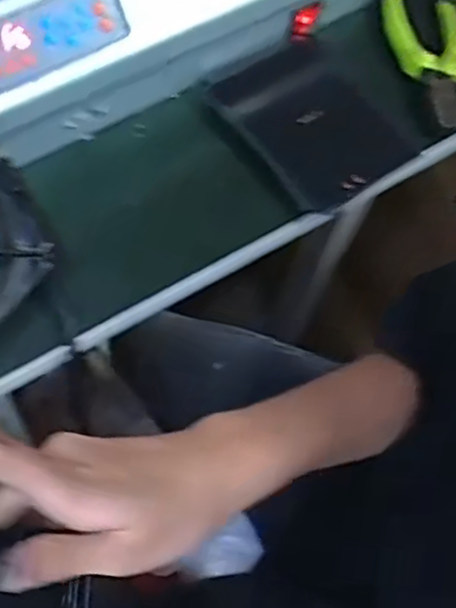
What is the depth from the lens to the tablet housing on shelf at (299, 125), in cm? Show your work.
Edges: (255, 62), (366, 187)
Actual span parallel to the image plane ≈ 13.1 cm
Span in pixels = √((366 - 255)² + (187 - 62)²) = 167 px
Focal length ≈ 690 px
Distance from the camera = focal length × actual span / span in pixels = 690 × 13.1 / 167 = 54.1 cm
